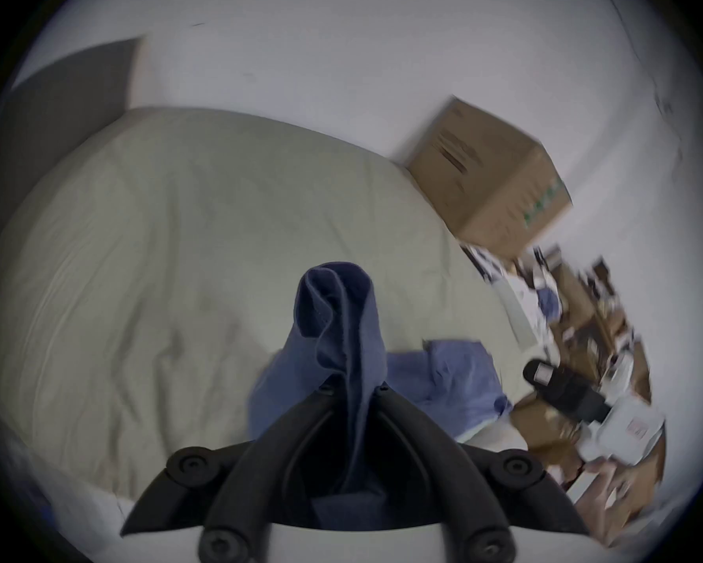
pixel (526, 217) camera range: 73 cm
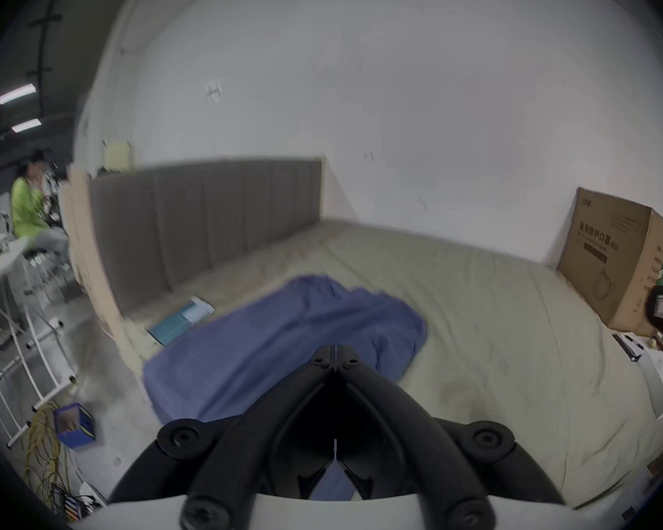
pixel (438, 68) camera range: 75 cm
